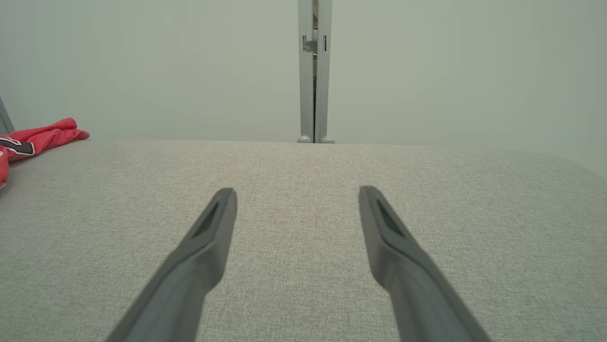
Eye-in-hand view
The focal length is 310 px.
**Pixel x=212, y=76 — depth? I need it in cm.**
82.5 cm

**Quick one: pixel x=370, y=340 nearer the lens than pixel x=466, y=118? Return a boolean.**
true

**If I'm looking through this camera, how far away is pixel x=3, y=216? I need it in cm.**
32.8 cm

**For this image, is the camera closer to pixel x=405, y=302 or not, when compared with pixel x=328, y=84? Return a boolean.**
true

